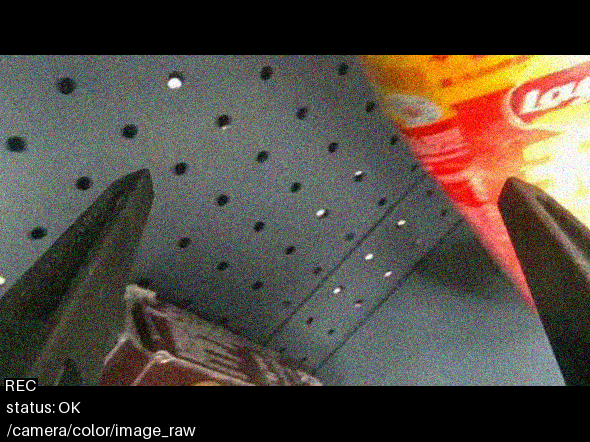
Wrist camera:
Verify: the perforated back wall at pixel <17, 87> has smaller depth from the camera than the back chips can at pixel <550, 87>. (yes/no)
No.
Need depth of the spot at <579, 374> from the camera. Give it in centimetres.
The depth is 9.1 centimetres.
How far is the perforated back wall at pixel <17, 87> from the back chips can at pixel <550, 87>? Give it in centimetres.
It comes to 14.6 centimetres.
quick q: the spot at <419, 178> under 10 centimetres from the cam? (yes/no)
No.
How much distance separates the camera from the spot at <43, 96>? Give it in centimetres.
The camera is 13.9 centimetres from the spot at <43, 96>.
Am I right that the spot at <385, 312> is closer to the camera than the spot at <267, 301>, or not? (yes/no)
No.
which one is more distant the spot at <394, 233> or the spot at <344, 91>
That's the spot at <394, 233>.
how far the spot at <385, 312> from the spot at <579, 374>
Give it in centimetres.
Roughly 18.6 centimetres.
